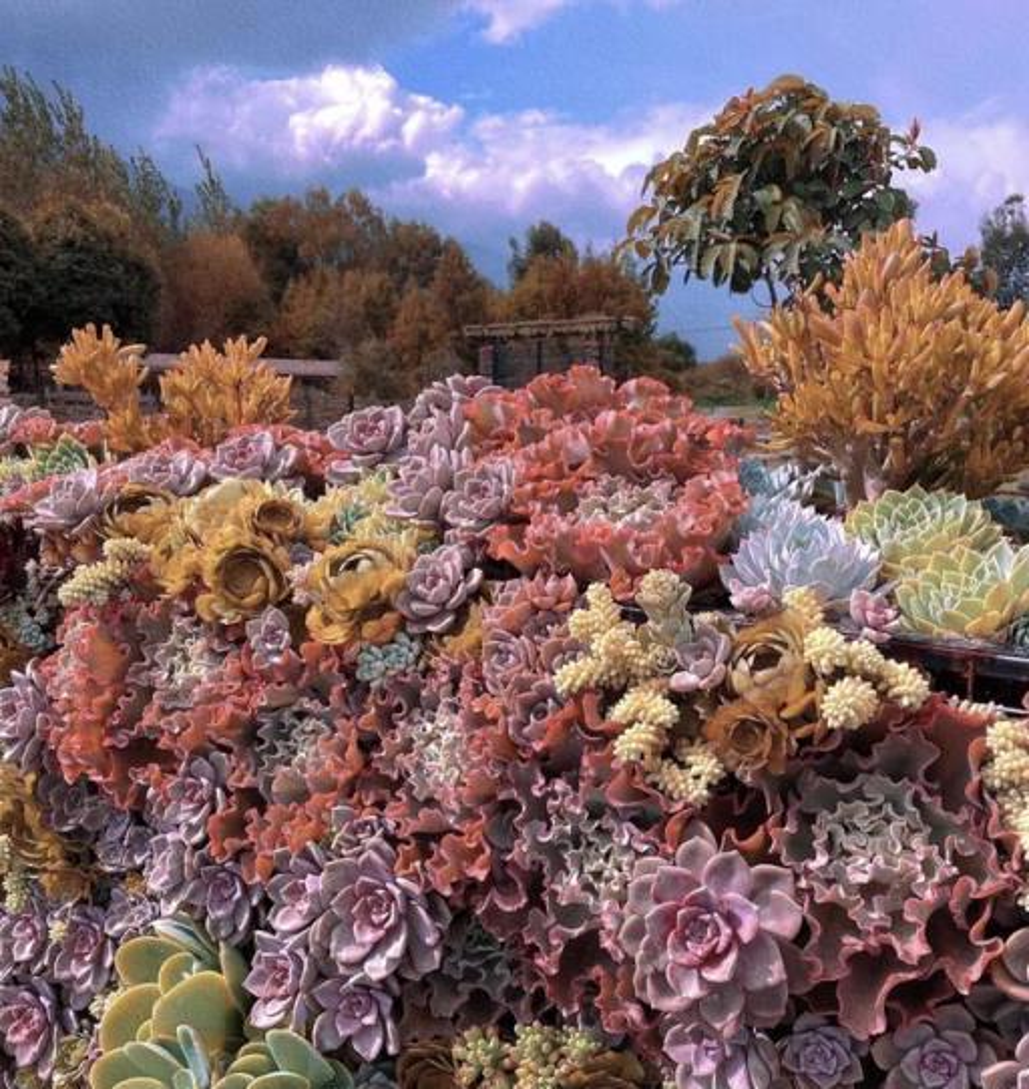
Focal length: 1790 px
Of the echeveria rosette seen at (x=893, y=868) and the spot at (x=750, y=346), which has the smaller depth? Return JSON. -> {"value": "echeveria rosette seen at (x=893, y=868)"}
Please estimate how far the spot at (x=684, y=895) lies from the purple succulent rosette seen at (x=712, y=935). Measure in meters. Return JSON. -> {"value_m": 0.04}
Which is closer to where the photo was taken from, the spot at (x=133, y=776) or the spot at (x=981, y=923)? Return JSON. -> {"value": "spot at (x=981, y=923)"}
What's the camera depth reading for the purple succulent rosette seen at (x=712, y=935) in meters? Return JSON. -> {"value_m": 1.44}
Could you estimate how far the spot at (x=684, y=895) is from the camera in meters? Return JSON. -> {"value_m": 1.46}
